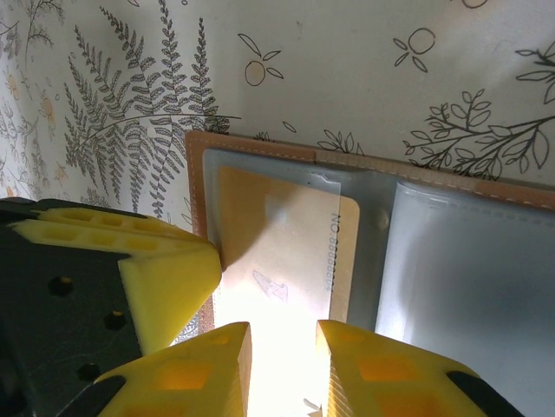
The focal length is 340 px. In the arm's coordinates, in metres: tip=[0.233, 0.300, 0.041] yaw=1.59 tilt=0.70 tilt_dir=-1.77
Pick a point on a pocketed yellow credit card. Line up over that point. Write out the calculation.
Pocketed yellow credit card: pixel (277, 243)
Where the gripper would land: (319, 308)
Error right in the image ≈ -0.016 m
Error up in the image ≈ 0.018 m
Image right, in the arm's axes = (cos(yaw), sin(yaw)) = (cos(1.59), sin(1.59)) = (-0.019, 1.000)
Image up, in the arm's axes = (-sin(yaw), cos(yaw)) = (-1.000, -0.019)
Move = error right * image right + error up * image up = -0.016 * (-0.019, 1.000) + 0.018 * (-1.000, -0.019) = (-0.018, -0.016) m
New position = tip + move = (0.233, 0.300) + (-0.018, -0.016) = (0.215, 0.284) m
Distance to move = sqrt((-0.018)^2 + (-0.016)^2) = 0.024 m
Lined up before moving (within 0.02 m)? 0.024 >= 0.02, so no
